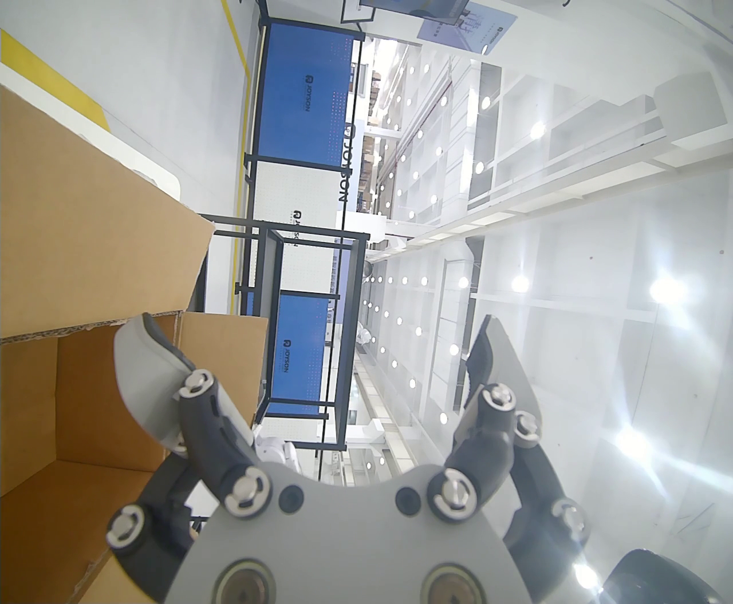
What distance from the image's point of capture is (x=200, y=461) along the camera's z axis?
71mm

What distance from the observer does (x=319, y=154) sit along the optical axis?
115.06 inches

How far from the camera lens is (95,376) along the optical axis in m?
0.340

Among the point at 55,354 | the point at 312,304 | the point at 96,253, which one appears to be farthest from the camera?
the point at 312,304

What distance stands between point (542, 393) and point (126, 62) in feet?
17.423

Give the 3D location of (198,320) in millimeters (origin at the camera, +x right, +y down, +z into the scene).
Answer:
(-211, 18, 378)

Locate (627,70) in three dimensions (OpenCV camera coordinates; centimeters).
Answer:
(274.2, -235.0, 234.5)

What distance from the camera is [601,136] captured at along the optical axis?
10.361 feet

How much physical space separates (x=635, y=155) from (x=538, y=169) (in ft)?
3.738

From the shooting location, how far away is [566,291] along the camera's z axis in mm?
3810

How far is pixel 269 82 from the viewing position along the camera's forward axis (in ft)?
8.964

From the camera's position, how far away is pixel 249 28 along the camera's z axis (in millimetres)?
2364

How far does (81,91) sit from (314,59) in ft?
8.697

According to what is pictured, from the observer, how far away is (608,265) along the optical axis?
3.436 m

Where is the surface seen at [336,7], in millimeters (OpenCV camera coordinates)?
(-134, -2914, 2469)

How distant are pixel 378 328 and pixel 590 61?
5773 mm

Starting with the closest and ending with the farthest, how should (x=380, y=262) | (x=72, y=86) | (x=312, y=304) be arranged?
(x=72, y=86) → (x=312, y=304) → (x=380, y=262)

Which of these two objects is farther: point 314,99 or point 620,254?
point 620,254

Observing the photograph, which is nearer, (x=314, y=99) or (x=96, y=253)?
(x=96, y=253)

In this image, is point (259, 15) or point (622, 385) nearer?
point (259, 15)

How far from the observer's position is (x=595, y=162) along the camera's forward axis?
3333 mm

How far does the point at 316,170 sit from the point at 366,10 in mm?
1403

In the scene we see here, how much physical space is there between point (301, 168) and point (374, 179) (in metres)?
3.782
